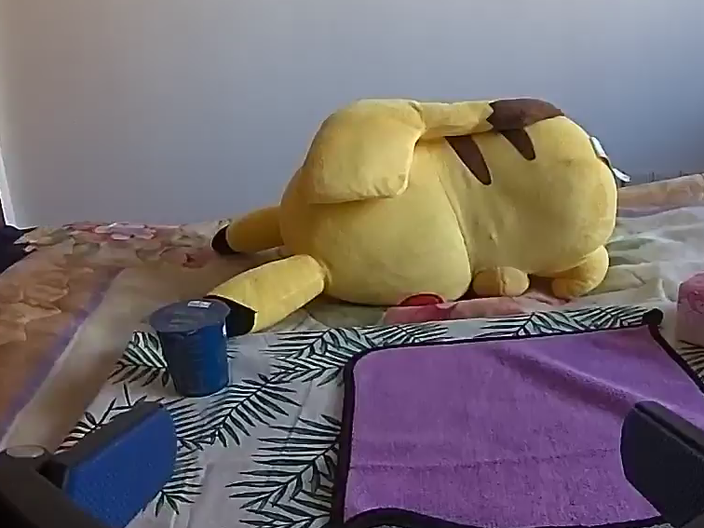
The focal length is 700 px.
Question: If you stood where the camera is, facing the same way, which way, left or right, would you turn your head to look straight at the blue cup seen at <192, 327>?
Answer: Left.

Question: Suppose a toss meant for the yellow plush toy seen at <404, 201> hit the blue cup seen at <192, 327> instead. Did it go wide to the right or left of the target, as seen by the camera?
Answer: Left.

